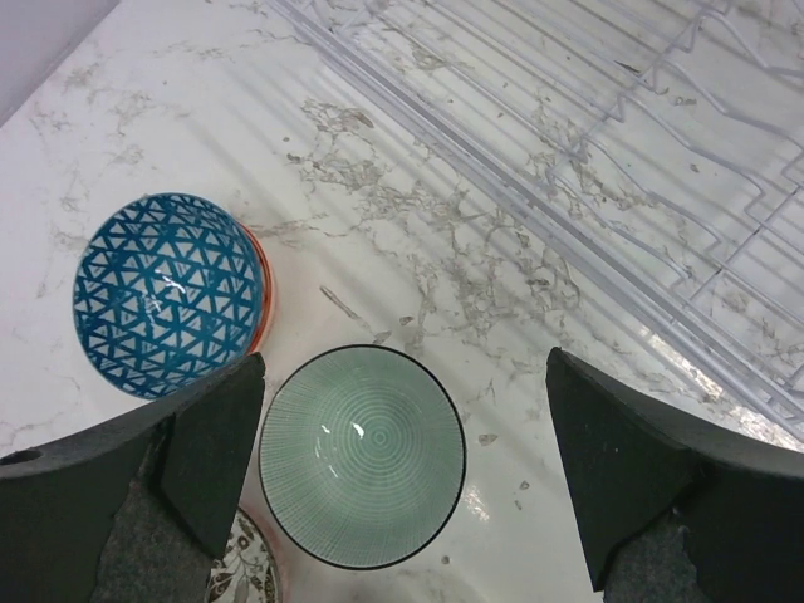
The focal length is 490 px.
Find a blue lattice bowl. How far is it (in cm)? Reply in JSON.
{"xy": [167, 293], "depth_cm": 32.3}
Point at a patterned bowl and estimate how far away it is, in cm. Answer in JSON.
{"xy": [245, 572], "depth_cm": 30.4}
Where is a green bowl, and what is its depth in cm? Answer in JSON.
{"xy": [362, 456], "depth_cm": 29.8}
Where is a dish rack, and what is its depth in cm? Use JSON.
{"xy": [603, 151], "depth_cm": 31.8}
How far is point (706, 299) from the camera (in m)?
0.288
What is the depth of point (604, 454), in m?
0.105
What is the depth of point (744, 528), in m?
0.062
